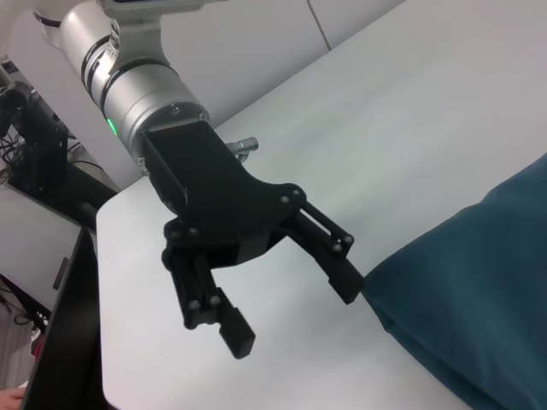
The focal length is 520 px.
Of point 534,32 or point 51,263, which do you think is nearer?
point 534,32

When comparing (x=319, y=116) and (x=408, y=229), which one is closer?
(x=408, y=229)

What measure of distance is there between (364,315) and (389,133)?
9.17 inches

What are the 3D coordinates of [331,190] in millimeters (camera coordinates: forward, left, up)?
(511, -52, 16)

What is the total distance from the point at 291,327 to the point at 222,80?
0.478 m

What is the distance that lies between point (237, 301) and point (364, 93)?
12.43 inches

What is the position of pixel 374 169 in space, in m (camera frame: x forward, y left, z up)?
(0.501, -0.093, 0.036)

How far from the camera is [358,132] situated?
1.872 feet

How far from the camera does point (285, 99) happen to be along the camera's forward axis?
0.737m

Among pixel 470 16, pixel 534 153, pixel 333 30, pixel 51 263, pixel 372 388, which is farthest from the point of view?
pixel 51 263

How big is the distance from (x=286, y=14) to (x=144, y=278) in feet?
1.432

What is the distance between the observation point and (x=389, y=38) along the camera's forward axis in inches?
28.25

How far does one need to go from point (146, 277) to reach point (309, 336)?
0.243 metres

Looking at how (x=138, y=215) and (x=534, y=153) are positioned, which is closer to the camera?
(x=534, y=153)

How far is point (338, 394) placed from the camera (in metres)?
0.336

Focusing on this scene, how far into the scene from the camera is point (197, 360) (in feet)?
1.389

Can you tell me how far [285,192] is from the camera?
10.87 inches

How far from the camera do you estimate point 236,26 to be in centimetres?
73.7

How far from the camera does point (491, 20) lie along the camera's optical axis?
61.2 cm

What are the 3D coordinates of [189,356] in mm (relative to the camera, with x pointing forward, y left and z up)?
(432, 75, -125)

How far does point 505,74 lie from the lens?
1.689ft

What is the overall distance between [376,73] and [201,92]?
265mm

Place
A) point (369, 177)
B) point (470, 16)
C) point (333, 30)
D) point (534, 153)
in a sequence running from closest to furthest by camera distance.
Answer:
1. point (534, 153)
2. point (369, 177)
3. point (470, 16)
4. point (333, 30)
